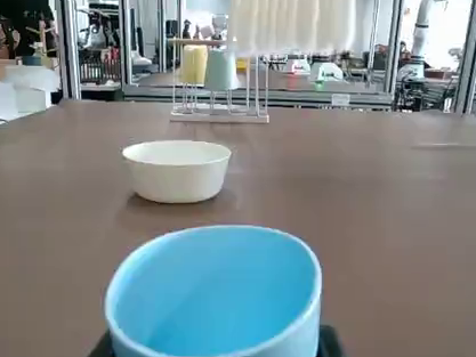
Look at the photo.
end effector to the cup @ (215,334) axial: 2.2 cm
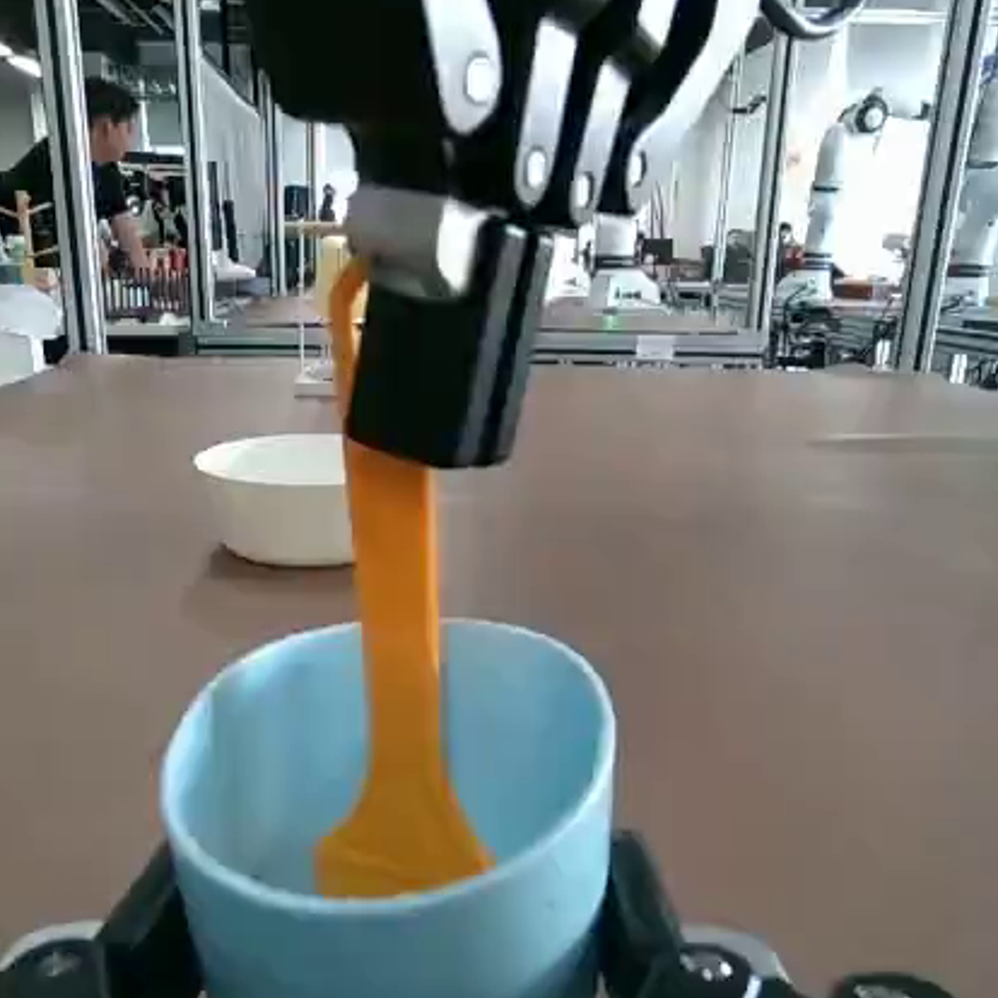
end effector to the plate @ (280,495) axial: 29.2 cm
